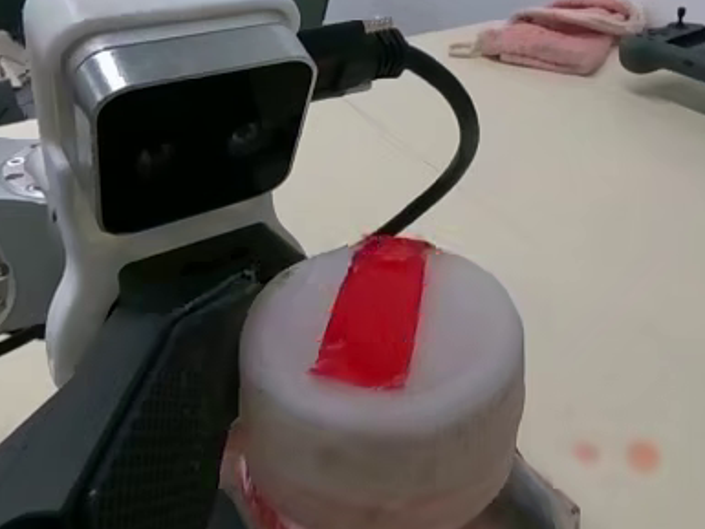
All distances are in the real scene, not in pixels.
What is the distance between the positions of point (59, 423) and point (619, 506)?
31.6cm

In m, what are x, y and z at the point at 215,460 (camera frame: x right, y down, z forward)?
(-0.015, 0.022, 0.084)

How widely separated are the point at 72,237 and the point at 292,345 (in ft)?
0.280

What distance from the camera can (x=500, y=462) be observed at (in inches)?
3.98

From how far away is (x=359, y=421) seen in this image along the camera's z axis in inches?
3.43

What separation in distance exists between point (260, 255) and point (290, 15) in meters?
0.056

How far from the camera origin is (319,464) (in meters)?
0.093

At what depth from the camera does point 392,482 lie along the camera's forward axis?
9.3cm

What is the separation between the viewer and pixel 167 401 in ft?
0.243

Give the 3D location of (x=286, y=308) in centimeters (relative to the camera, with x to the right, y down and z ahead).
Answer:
(-0.8, 0.5, 9.2)

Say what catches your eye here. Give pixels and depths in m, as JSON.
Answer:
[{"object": "white cap", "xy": [383, 368], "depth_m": 0.088}]

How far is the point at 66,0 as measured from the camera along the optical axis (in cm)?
12.5

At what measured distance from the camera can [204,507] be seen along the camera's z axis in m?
0.081

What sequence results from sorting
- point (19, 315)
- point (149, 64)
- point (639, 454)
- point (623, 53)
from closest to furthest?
point (149, 64) < point (19, 315) < point (639, 454) < point (623, 53)

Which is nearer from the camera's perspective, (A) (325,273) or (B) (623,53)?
(A) (325,273)

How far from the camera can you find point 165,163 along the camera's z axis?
0.451 feet

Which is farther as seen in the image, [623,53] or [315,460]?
[623,53]

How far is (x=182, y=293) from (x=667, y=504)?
31.2 centimetres
